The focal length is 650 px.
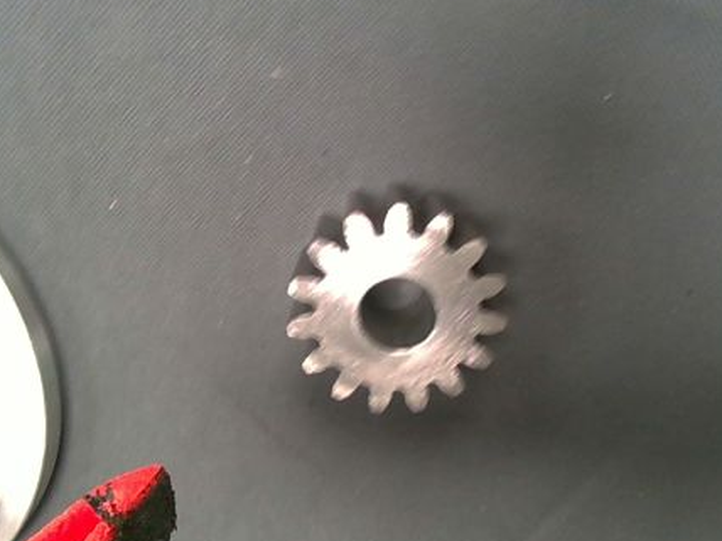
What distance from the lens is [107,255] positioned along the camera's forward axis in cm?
14.3

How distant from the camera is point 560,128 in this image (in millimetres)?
135

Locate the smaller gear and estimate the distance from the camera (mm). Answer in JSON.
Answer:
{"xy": [395, 316], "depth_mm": 137}

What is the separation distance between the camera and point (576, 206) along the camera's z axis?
0.139 m

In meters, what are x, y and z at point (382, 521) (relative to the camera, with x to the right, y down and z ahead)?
(0.006, 0.065, 0.164)

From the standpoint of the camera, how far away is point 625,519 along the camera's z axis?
165mm

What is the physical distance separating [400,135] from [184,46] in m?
0.045

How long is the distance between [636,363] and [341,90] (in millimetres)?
93

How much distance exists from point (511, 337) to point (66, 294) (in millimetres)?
99

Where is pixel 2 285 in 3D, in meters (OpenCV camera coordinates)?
(-0.072, 0.003, 0.138)

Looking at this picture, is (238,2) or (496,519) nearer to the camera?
(238,2)

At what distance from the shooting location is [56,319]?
14.7 cm

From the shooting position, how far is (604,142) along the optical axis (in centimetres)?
13.5

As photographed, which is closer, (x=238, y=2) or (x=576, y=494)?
(x=238, y=2)

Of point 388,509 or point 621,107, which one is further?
point 388,509

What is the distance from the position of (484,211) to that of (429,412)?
1.98 inches

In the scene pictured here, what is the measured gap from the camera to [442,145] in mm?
136

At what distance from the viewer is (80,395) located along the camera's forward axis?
0.152 m
